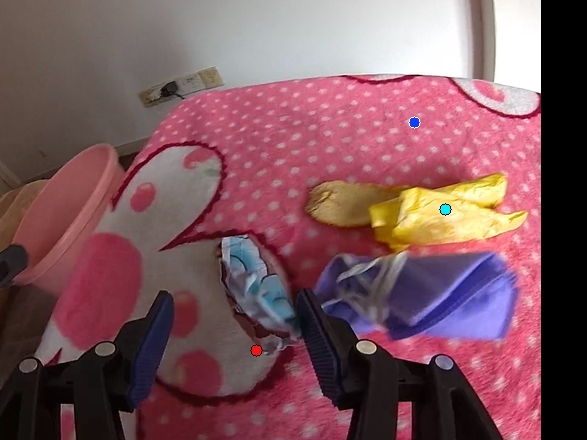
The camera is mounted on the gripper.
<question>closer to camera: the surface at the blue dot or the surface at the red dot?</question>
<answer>The surface at the red dot.</answer>
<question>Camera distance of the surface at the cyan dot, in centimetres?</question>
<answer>About 11.6 cm.</answer>
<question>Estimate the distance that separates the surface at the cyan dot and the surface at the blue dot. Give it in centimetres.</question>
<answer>About 11.5 cm.</answer>
